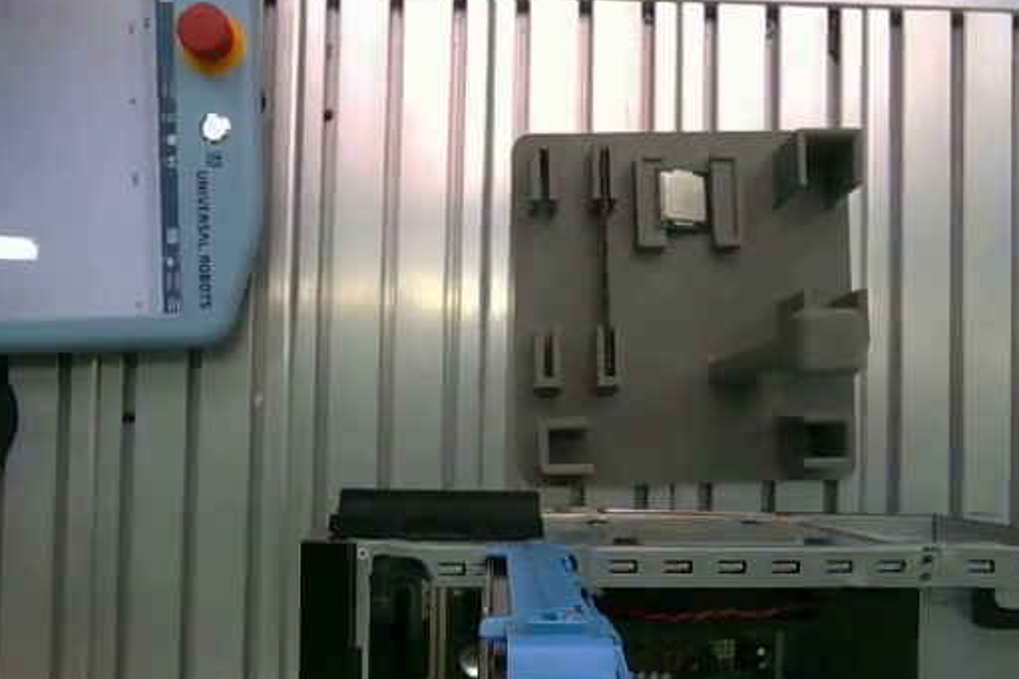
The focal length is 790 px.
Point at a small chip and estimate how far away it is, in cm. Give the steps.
Location: (679, 196)
Edge pixels: (682, 170), (682, 227)
Size in the image = 227 − 170 = 57 px
Physical size ≈ 3.5 cm
Distance from the camera = focal length × physical size ÷ size in the image = 790 × 3.5 ÷ 57 = 48.5 cm
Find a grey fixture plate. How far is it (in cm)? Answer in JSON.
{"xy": [679, 435], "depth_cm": 48.4}
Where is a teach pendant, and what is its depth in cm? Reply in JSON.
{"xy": [44, 136], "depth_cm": 46.1}
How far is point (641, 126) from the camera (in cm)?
49.9
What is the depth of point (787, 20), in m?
0.501
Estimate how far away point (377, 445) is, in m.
0.490
